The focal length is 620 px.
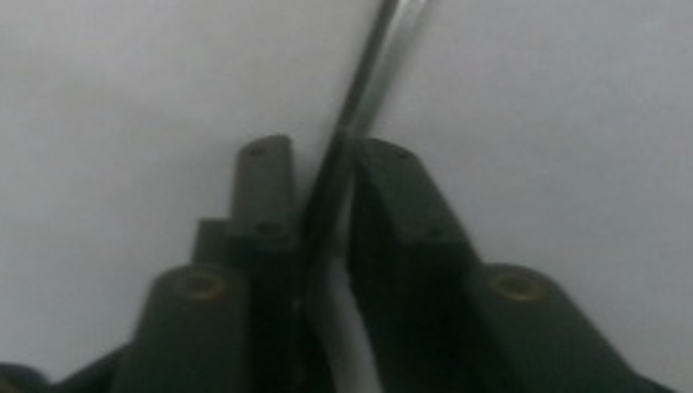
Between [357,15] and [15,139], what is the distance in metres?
0.07

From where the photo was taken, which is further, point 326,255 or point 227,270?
point 326,255

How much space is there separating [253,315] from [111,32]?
6.3 cm

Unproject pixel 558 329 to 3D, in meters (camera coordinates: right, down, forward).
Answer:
(0.021, 0.013, 0.067)

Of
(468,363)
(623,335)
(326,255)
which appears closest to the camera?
(468,363)

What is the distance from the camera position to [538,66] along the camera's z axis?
11.2 centimetres

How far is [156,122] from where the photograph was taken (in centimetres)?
10.9

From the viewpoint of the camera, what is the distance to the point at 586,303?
0.397ft

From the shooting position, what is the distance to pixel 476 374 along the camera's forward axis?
69 millimetres

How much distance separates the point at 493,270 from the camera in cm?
7.6

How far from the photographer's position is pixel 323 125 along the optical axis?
112 mm

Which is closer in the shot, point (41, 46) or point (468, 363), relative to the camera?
point (468, 363)

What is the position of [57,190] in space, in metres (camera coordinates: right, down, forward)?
(-0.055, -0.001, 0.110)

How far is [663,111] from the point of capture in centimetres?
11.5

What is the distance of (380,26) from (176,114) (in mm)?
40

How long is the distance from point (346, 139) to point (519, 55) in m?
0.03

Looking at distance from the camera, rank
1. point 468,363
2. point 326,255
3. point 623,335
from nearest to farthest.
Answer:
point 468,363 < point 326,255 < point 623,335

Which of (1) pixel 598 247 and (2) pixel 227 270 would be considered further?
(1) pixel 598 247

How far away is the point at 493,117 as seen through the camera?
113 millimetres

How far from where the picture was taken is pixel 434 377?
0.08 metres

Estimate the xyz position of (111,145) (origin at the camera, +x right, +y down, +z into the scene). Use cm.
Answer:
(-4.4, -0.9, 11.0)

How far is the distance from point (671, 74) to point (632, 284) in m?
0.04
